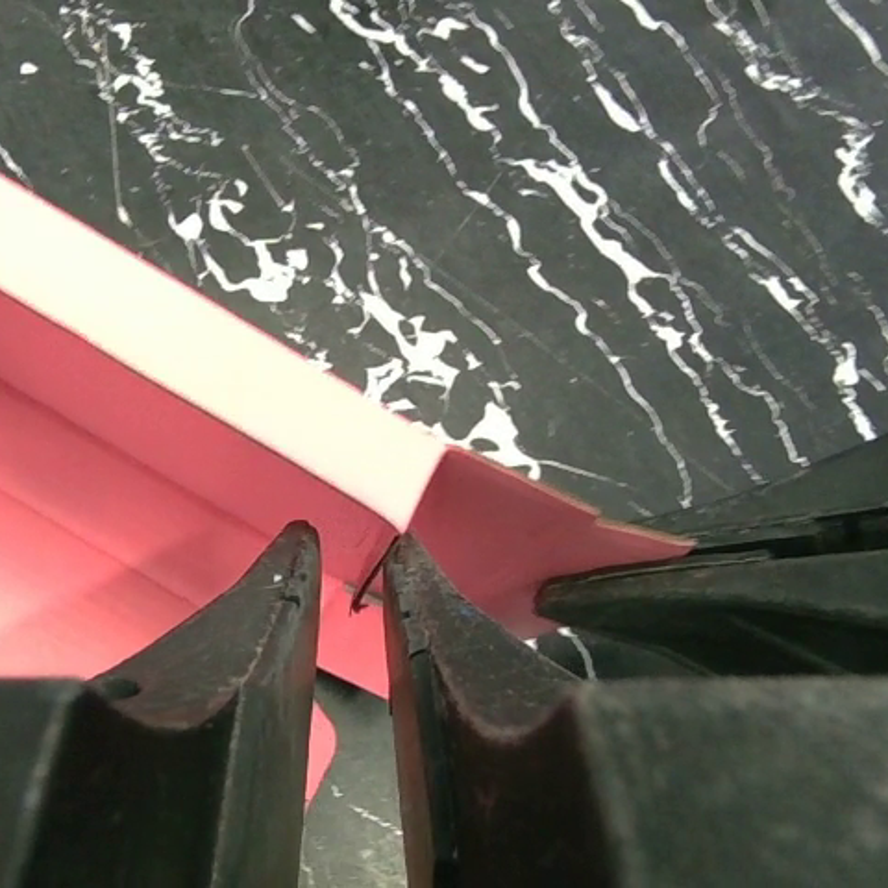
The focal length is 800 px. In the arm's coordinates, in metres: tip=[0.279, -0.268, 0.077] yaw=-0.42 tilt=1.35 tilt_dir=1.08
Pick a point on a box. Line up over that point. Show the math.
Box: pixel (54, 502)
Going straight down, the gripper lands at: (348, 546)
Error right in the image ≈ -0.057 m
Error up in the image ≈ 0.025 m
Image right, in the arm's axes = (cos(yaw), sin(yaw)) = (cos(-0.42), sin(-0.42)) = (0.913, -0.408)
Image up, in the arm's axes = (-sin(yaw), cos(yaw)) = (0.408, 0.913)
Move = error right * image right + error up * image up = -0.057 * (0.913, -0.408) + 0.025 * (0.408, 0.913) = (-0.042, 0.046) m
New position = tip + move = (0.279, -0.268) + (-0.042, 0.046) = (0.237, -0.222) m
Length of the move = sqrt((-0.042)^2 + 0.046^2) = 0.062 m
Lined up to begin with (within 0.02 m)? 0.062 >= 0.02, so no
